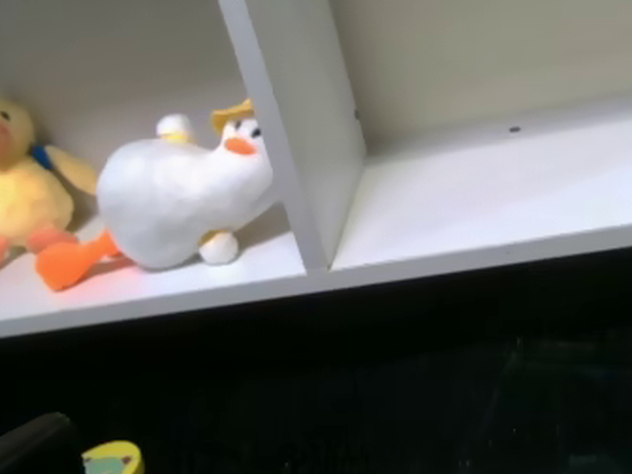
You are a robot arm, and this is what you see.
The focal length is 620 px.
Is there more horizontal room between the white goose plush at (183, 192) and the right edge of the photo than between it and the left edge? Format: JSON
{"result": "yes"}

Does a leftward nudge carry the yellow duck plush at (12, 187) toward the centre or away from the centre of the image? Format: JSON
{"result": "away from the centre"}

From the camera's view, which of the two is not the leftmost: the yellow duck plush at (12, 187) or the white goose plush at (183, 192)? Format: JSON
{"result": "the white goose plush"}

